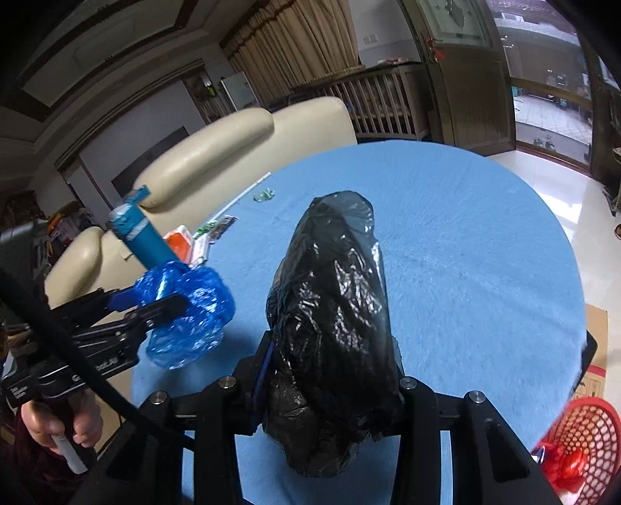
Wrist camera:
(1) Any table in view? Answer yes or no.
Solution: Yes
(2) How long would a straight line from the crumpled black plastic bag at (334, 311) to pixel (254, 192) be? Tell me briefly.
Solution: Straight line: 27.4 inches.
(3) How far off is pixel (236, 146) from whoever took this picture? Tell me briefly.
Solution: The depth is 27.1 inches.
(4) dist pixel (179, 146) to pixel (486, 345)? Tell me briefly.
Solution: That's roughly 35.7 inches.
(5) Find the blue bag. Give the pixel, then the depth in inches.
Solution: (190, 313), 6.0 inches
